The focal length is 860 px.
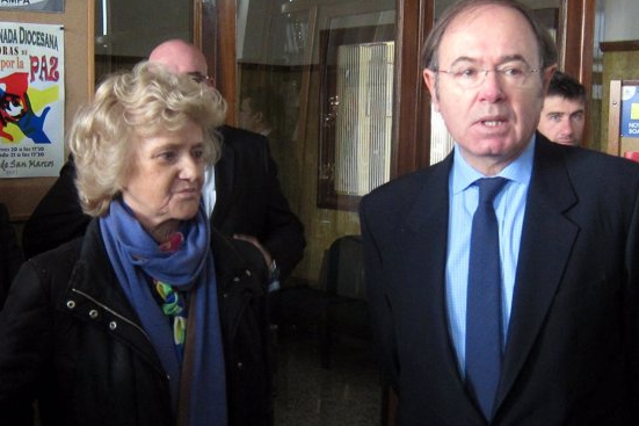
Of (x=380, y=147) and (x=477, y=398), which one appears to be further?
(x=380, y=147)

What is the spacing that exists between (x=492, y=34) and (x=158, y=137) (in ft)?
2.39

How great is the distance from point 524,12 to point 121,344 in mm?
1074

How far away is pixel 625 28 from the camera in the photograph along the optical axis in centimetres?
470

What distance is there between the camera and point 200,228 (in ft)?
6.31

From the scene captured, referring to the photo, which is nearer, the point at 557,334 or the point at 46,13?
the point at 557,334

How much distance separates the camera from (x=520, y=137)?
1.75m

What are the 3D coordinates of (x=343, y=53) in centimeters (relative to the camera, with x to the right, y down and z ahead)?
(10, -67, 365)

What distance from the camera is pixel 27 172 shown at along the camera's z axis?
2.79 metres

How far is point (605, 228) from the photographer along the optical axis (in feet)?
5.61

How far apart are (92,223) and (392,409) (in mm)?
2269

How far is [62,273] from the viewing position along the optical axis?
174cm

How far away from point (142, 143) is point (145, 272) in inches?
10.7

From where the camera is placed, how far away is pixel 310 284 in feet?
11.9

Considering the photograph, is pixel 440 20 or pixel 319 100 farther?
pixel 319 100

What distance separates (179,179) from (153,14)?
140cm

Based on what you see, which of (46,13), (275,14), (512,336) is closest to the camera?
(512,336)

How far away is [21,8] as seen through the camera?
272 centimetres

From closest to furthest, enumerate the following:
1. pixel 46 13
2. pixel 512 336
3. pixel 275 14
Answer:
pixel 512 336 < pixel 46 13 < pixel 275 14

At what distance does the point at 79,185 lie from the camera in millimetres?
1873

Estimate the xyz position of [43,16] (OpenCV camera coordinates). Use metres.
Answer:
(-0.88, -0.63, 2.77)

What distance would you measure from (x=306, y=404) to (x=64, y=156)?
1531 millimetres

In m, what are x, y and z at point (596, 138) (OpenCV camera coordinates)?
(1.51, -0.41, 4.67)
